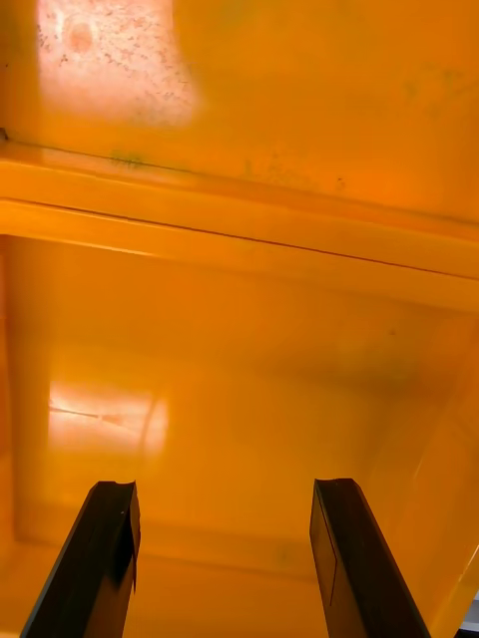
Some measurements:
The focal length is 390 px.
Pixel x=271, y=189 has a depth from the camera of 22 cm.
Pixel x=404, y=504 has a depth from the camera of 30 cm.
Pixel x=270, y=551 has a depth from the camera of 32 cm.
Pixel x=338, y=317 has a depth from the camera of 25 cm.
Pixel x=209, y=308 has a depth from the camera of 25 cm.
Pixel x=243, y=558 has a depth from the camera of 32 cm.
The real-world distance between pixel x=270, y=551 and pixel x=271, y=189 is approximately 29 cm.
